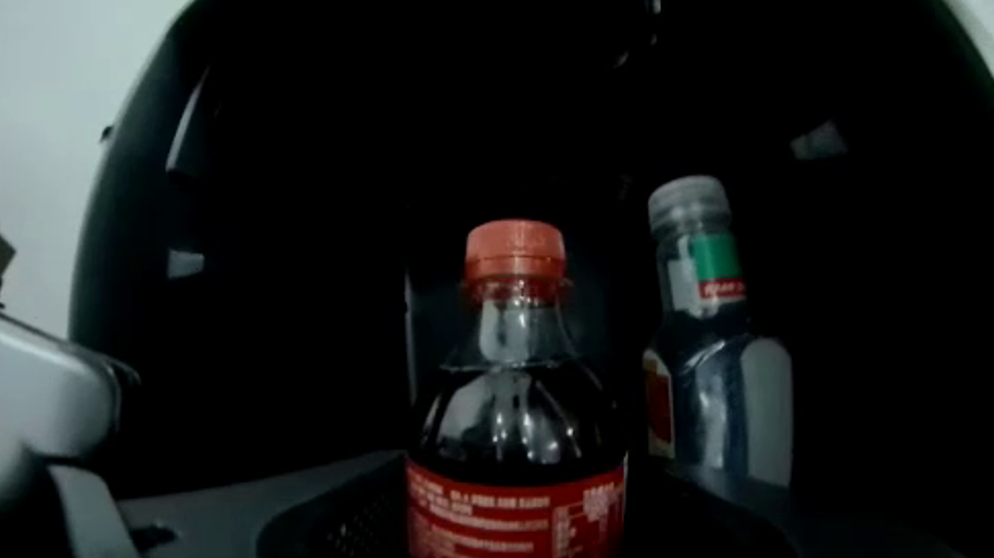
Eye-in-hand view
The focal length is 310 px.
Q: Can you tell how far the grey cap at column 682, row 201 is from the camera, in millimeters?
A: It's roughly 132 millimeters from the lens.
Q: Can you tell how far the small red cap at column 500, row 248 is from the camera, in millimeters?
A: It's roughly 74 millimeters from the lens.
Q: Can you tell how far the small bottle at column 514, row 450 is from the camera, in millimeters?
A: It's roughly 57 millimeters from the lens.
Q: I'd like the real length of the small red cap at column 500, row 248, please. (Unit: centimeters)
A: I'd say 2.4 centimeters.
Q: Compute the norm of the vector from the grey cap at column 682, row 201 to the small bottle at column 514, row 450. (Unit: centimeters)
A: It's about 13.2 centimeters.
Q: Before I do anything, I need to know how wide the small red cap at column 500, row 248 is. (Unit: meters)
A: Maybe 0.014 meters.
